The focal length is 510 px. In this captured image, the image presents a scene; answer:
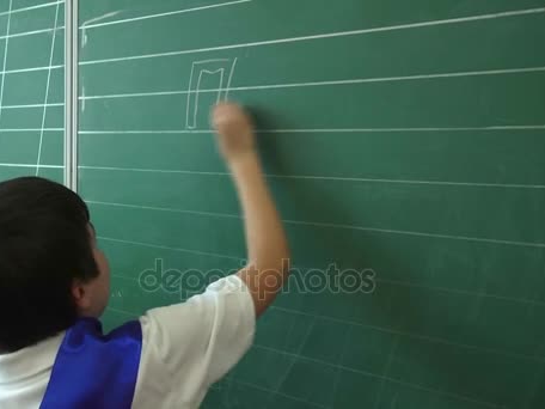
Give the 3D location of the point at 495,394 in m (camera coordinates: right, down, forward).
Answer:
(0.36, 0.31, 0.85)

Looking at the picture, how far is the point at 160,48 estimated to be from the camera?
1129 millimetres

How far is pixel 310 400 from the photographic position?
1.02 m

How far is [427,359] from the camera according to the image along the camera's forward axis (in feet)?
2.95

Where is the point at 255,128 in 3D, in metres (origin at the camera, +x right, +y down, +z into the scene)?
(-0.03, -0.15, 1.02)

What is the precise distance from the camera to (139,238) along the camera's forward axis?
122 cm

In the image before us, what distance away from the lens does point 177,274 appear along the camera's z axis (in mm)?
1166

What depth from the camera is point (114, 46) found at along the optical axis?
120 centimetres

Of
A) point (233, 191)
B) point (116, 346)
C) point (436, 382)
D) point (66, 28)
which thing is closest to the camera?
point (116, 346)

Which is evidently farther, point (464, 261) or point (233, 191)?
point (233, 191)

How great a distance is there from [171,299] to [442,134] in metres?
0.69

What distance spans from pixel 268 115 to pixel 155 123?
291 mm

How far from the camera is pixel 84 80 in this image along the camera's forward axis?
4.15ft

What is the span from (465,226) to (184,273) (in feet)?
1.99

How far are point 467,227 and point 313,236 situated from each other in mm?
279

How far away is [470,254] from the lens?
2.78 ft

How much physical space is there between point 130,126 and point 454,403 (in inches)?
34.6

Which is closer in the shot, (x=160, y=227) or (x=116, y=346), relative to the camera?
(x=116, y=346)

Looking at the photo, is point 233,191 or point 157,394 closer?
point 157,394

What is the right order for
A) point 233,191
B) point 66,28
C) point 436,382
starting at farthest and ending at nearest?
point 66,28, point 233,191, point 436,382

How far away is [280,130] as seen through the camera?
99 centimetres

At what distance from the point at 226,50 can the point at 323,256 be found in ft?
1.50

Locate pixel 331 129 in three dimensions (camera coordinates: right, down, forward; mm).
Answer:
(107, -136, 940)
